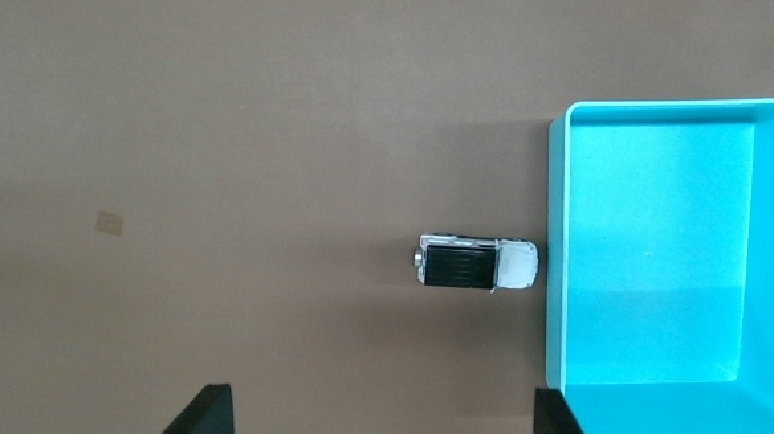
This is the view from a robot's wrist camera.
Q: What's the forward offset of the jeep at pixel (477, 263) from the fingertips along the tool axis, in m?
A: Approximately 0.352 m
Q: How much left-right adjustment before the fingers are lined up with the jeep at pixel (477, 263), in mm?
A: 70 mm to the right
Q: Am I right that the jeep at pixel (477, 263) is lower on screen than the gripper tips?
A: No
